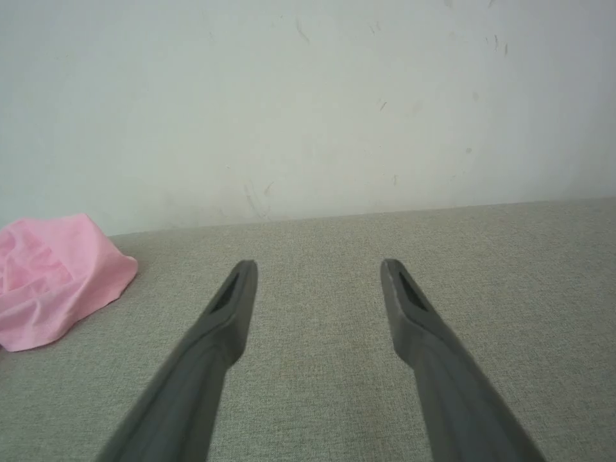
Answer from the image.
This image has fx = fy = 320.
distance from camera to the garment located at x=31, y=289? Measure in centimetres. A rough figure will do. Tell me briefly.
Roughly 31 centimetres from the viewpoint.
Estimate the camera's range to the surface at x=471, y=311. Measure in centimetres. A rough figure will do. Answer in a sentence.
The surface at x=471, y=311 sits about 27 centimetres away.
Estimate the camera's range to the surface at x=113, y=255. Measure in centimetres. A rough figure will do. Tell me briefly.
Approximately 34 centimetres.
